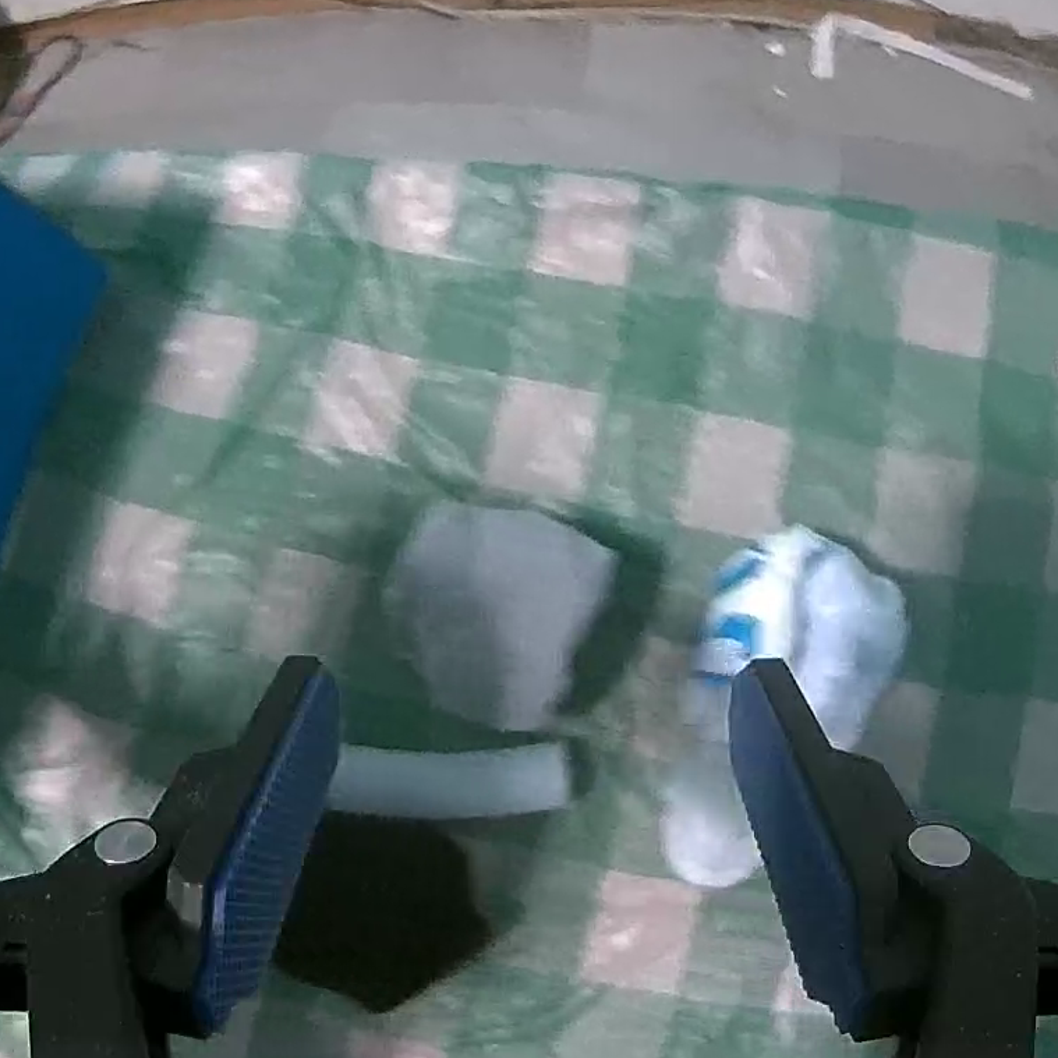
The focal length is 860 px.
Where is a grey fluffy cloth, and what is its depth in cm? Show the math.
Pixel: (489, 595)
Edge pixels: (445, 709), (527, 511)
Apparent span = √((527 - 445)² + (709 - 511)²) = 214 px
Actual span ≈ 5.4 cm
Depth = focal length · actual span / apparent span = 860 · 5.4 / 214 = 21.7 cm
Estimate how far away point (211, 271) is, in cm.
27.6
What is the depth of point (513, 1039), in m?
0.208
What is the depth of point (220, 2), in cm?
81.9
